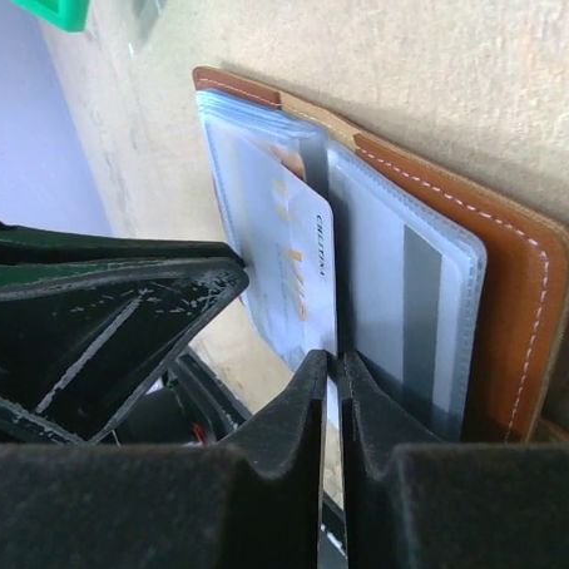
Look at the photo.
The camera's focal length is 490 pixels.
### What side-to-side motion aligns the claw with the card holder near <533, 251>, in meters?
right 0.031

